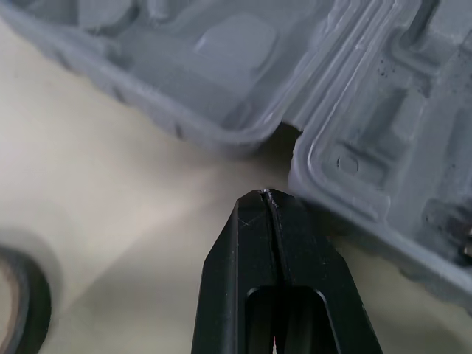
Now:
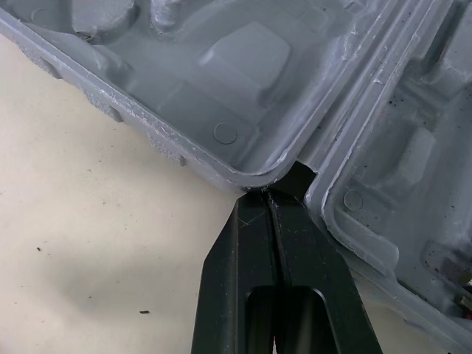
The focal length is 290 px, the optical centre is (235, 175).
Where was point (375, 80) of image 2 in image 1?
moved
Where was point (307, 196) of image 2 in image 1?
moved
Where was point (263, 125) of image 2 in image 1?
moved
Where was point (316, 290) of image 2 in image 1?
on the gripper
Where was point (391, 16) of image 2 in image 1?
out of view
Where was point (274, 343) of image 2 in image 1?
on the gripper
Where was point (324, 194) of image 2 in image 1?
moved
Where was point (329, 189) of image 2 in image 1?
moved
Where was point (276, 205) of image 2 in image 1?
on the gripper
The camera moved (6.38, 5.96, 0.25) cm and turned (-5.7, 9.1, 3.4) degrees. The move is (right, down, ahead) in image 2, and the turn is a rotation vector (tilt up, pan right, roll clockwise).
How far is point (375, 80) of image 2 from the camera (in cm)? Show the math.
In image 1: it moved, so can't triangulate
Estimated depth ≈ 10.1 cm
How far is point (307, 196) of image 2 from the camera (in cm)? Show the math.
In image 1: it moved, so can't triangulate
Estimated depth ≈ 8.1 cm
